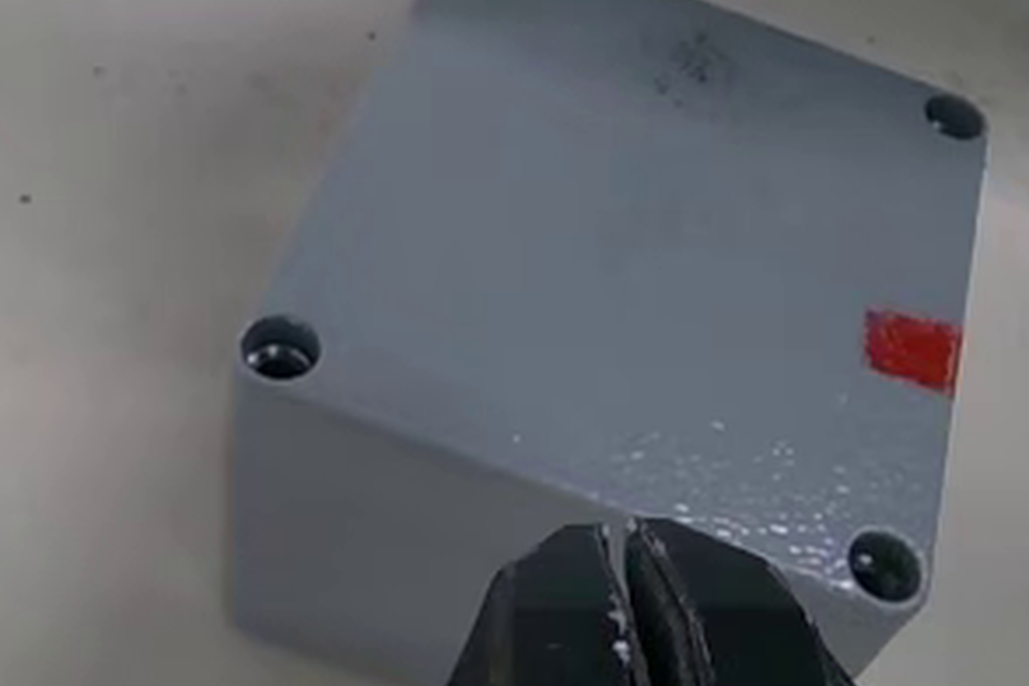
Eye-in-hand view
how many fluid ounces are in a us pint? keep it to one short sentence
there are 16 us fluid ounces in a us pint.
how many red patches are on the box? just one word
one
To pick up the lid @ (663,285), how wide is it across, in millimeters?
Probably around 69 mm.
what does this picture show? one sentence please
a grey box with round holes at its corners sits on a pale surface, with a dark gripper in front of it.
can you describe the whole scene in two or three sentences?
a grey box with a red mark near one edge of its top is resting on a light, slightly speckled surface. the tips of a black gripper poke in from the bottom of the view. light glints off the textured top of the box near the gripper.
